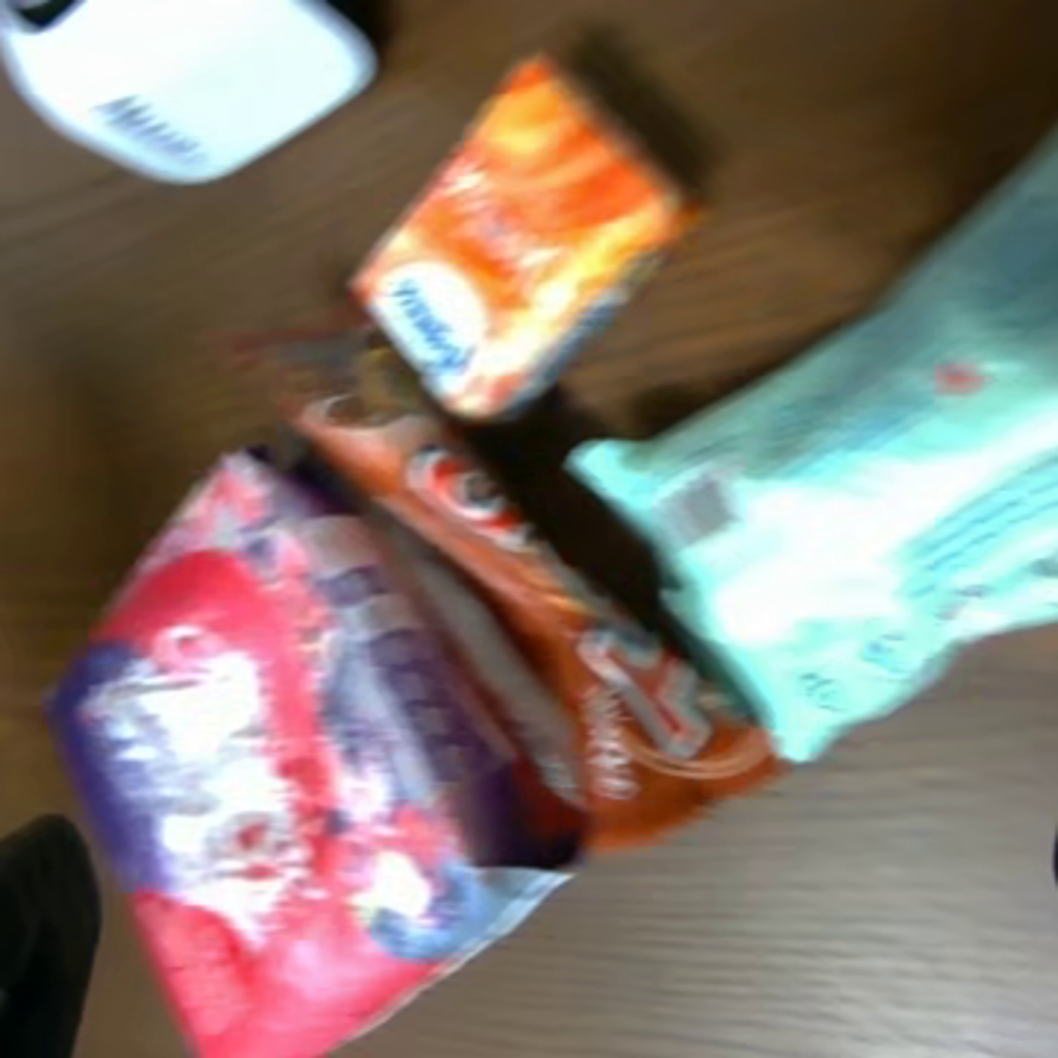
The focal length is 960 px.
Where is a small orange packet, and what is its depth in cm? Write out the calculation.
Position in the image: (542, 221)
Edge pixels: (412, 363), (616, 130)
Size in pixels = √((616 − 412)² + (363 − 130)²) = 310 px
Actual size ≈ 7.3 cm
Distance from the camera = focal length × actual size / size in pixels = 960 × 7.3 / 310 = 22.6 cm
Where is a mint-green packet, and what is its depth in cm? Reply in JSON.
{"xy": [1012, 459], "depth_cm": 16.0}
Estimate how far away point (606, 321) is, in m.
0.240
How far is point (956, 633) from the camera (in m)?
0.177
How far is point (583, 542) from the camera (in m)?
0.245
